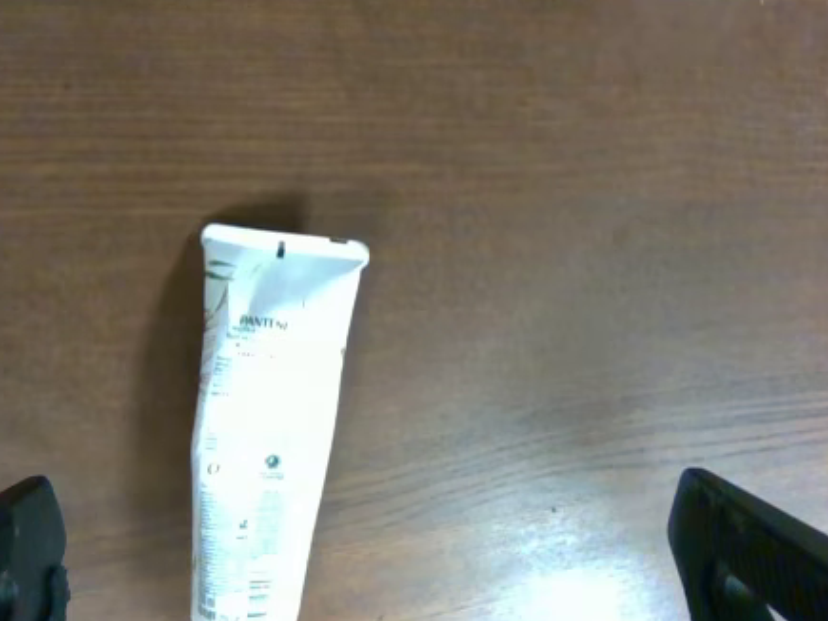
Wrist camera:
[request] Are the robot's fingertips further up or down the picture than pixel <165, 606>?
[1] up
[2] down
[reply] 1
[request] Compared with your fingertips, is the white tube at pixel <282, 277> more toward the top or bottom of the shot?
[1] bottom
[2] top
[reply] 2
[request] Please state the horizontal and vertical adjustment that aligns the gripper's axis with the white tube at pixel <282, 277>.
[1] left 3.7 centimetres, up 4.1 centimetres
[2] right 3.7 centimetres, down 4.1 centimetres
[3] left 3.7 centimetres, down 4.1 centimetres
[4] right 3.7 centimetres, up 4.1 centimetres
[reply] 3
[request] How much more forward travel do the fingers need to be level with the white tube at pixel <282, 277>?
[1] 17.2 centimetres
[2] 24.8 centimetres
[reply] 1
